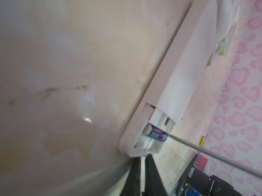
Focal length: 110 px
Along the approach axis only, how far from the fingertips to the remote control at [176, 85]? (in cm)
Approximately 1.2 cm.
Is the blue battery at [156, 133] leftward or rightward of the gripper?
Right, as far as I can tell.
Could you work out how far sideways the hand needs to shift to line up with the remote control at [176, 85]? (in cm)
For the remote control at [176, 85]: 2.5 cm to the right.
